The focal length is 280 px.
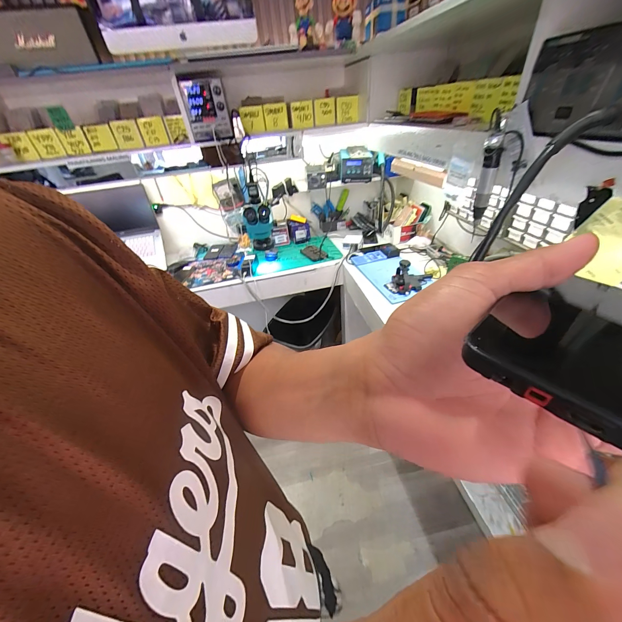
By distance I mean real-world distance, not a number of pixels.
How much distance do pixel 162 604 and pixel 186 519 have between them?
0.035m

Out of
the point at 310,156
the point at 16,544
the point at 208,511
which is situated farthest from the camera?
the point at 310,156

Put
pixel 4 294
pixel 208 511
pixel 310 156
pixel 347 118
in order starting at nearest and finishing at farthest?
pixel 4 294 → pixel 208 511 → pixel 347 118 → pixel 310 156

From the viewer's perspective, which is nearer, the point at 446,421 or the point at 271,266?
the point at 446,421

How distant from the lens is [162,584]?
5.62 inches

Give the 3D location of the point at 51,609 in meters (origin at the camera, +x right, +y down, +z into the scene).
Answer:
(-0.102, 0.118, 0.109)

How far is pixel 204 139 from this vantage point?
0.990 meters

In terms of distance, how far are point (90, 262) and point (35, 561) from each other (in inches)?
6.03

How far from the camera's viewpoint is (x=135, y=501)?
141mm

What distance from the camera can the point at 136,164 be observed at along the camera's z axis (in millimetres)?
2202

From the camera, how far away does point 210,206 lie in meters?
1.390

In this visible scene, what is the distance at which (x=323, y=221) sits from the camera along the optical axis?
5.203ft

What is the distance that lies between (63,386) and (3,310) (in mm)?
49

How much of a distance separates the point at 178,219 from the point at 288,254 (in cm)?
58.7

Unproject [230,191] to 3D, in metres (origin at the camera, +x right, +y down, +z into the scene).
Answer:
(-0.390, -0.579, 1.341)

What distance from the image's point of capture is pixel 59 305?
157mm

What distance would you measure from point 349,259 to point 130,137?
3.208ft

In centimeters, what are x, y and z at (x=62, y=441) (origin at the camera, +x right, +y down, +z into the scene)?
(-11.3, 6.0, 12.6)

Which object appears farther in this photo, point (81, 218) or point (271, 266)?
point (271, 266)

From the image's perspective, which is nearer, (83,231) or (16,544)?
(16,544)

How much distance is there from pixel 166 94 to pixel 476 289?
4.437 ft

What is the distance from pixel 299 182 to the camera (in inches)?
54.97

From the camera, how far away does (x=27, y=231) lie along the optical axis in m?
0.162
